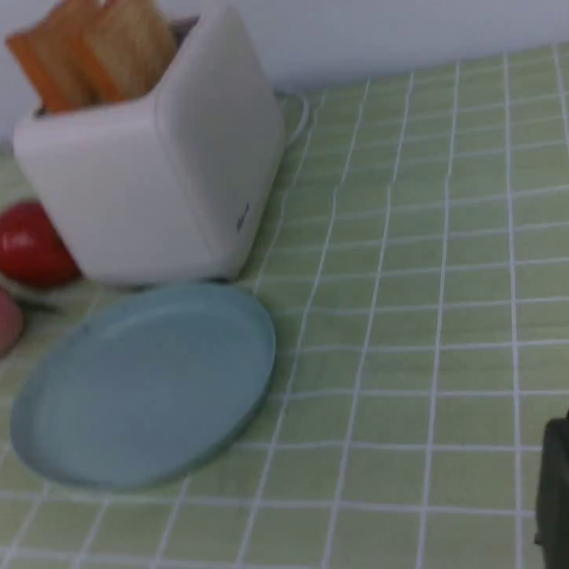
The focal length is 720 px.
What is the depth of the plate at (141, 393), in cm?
46.3
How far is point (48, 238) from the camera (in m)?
0.59
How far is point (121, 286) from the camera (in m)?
0.61
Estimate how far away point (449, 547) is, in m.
0.36
